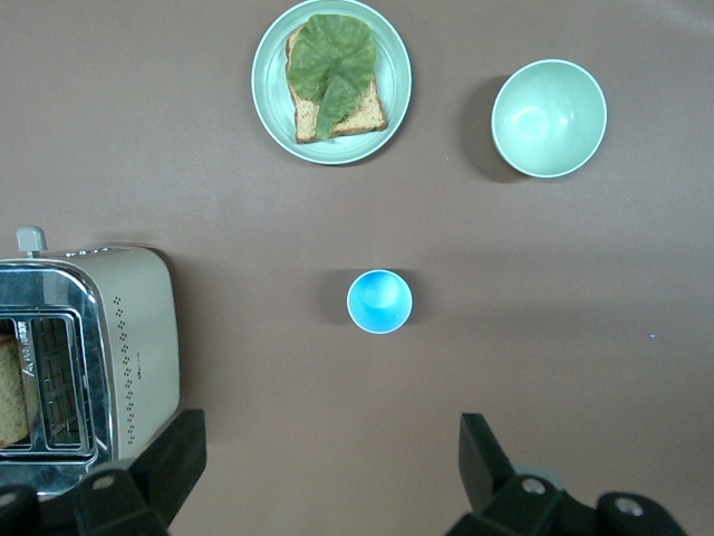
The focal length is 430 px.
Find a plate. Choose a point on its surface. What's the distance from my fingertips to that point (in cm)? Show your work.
Where the fingertips would meet: at (333, 436), depth ≈ 16.4 cm
Plate: at (271, 95), depth ≈ 55.1 cm
Ahead = object depth - fingertip depth = 55.1 - 16.4 = 38.7 cm
Right of the fingertips ≈ -10.3 cm
Down from the fingertips ≈ -28.9 cm
Total distance = √(ahead² + right² + down²) = √(38.7² + (-10.3)² + (-28.9)²) = 49.4 cm
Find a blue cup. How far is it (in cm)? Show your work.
Location: (377, 296)
Edges: (347, 301), (412, 301)
Apparent size = 412 - 347 = 65 px
Actual size ≈ 8.4 cm
Depth = focal length × actual size / apparent size = 430 × 8.4 / 65 = 55.6 cm
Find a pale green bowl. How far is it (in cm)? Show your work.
Location: (549, 117)
Edges: (549, 59), (549, 176)
Apparent size = 176 - 59 = 117 px
Actual size ≈ 13.5 cm
Depth = focal length × actual size / apparent size = 430 × 13.5 / 117 = 49.6 cm
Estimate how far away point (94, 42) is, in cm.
55.5
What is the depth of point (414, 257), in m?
0.590
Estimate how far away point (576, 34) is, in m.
0.545
